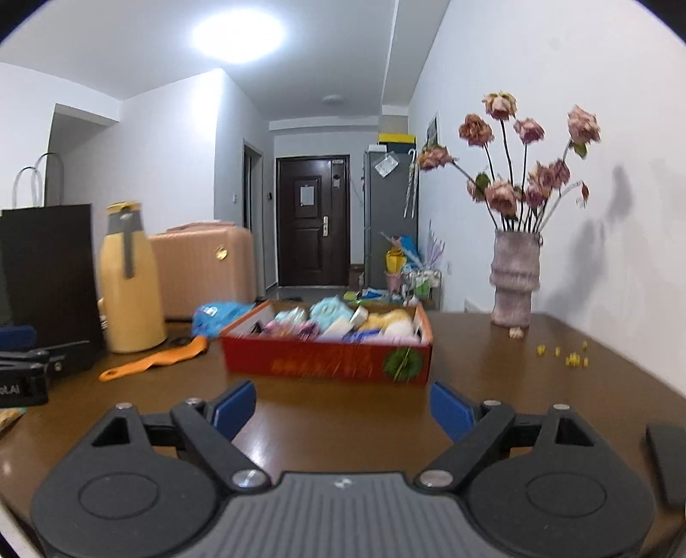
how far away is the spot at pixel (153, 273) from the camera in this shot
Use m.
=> 0.592m
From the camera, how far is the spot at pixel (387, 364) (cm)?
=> 45.3cm
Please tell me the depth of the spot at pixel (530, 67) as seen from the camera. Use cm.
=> 71.9cm
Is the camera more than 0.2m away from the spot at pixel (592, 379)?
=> Yes
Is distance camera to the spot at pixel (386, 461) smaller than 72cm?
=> Yes
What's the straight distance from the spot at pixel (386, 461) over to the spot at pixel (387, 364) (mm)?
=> 170mm
